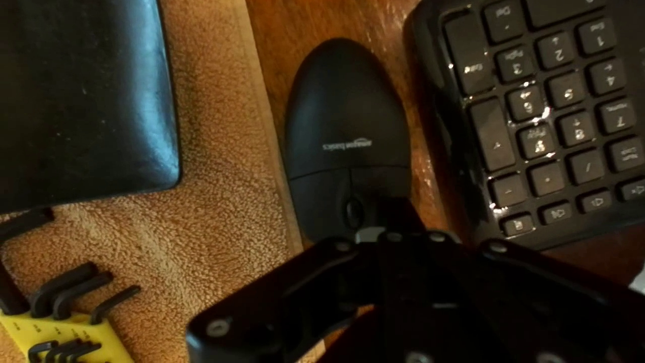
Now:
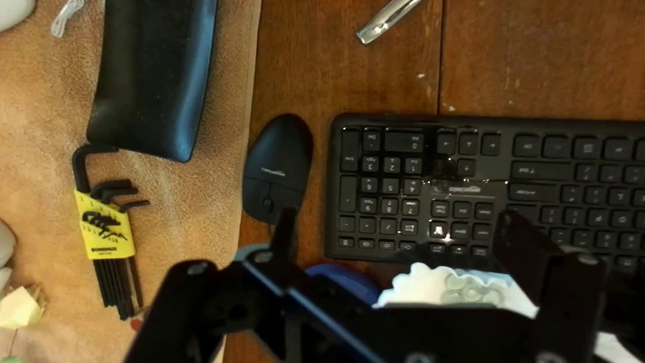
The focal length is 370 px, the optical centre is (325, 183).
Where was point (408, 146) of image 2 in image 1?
[579, 3]
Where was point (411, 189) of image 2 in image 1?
[609, 81]
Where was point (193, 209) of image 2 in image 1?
[219, 271]
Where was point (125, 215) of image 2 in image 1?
[104, 325]
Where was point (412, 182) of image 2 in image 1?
[607, 67]
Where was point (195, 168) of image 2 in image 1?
[197, 197]
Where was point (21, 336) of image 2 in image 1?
out of view
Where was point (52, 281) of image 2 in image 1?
out of view
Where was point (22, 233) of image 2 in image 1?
out of view
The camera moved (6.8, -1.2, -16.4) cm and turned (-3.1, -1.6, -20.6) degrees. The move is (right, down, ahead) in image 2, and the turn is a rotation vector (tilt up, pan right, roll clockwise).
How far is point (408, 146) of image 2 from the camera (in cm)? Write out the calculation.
Match in image 1: (579, 3)
Lens distortion: small
Without the rotation = (579, 3) rotated by (3.1, 1.6, 20.6) degrees = (653, 82)
Shift in x = 653 - 408 = 245 px
Pixels from centre = 653 - 325 = 328 px
Depth = (focal length × move right - pixels from centre × move ahead) / shift = (370 × 6.8 - 328 × (-16.4)) / 245 = (2516 - (-5379.2)) / 245 = 7895.2 / 245 = 32.2 cm
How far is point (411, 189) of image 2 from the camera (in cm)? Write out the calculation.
Match in image 1: (609, 81)
Lens distortion: small
Without the rotation = (609, 81) rotated by (3.1, 1.6, 20.6) degrees = (650, 170)
Shift in x = 650 - 411 = 239 px
Pixels from centre = 650 - 325 = 325 px
Depth = (focal length × move right - pixels from centre × move ahead) / shift = (370 × 6.8 - 325 × (-16.4)) / 239 = (2516 - (-5330)) / 239 = 7846 / 239 = 32.8 cm
